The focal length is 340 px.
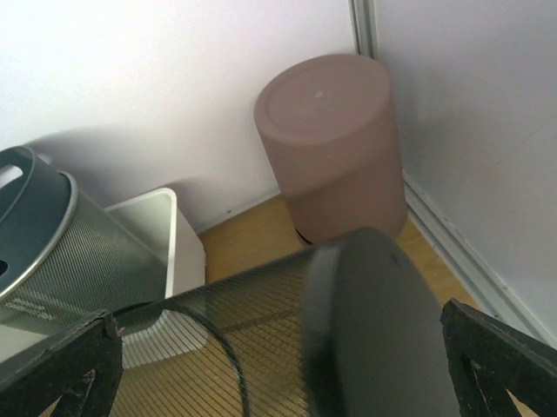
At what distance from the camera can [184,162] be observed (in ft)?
2.17

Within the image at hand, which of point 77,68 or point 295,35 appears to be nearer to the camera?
point 77,68

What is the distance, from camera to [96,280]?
483 millimetres

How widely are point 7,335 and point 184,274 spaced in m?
0.32

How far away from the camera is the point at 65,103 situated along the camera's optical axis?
0.51m

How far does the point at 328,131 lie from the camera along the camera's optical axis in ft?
1.34

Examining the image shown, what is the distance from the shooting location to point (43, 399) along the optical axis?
66 millimetres

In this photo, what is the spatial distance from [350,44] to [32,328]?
673mm

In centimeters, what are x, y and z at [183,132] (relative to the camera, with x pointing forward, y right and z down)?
(61.5, -17.5, -14.0)

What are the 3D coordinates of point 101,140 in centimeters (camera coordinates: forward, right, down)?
(57.3, -30.2, -11.8)

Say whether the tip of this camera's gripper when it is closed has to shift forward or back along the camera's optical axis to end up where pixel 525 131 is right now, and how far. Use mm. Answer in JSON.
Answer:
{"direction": "forward", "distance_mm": 271}

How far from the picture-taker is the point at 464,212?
0.57 m

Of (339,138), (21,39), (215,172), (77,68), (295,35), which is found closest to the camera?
(339,138)

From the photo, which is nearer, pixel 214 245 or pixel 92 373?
pixel 92 373

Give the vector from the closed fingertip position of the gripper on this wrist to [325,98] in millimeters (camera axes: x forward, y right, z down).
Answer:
(354, 59, -180)

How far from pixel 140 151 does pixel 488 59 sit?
21.31 inches

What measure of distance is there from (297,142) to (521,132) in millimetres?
250

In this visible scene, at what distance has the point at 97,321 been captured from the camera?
0.09 meters

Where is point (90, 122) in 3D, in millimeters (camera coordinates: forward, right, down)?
(546, -306, -141)

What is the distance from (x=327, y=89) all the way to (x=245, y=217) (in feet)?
1.21

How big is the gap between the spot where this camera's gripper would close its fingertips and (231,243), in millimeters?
633

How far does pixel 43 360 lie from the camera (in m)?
0.07

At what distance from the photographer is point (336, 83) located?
46.0 cm

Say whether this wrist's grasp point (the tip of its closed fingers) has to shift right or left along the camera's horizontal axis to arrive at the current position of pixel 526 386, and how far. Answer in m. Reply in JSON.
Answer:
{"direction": "right", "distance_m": 0.045}

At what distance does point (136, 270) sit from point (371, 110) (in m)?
0.44

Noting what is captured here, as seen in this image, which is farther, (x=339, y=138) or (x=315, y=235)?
(x=315, y=235)

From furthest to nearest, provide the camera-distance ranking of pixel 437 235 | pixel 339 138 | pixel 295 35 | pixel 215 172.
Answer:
pixel 215 172, pixel 437 235, pixel 295 35, pixel 339 138
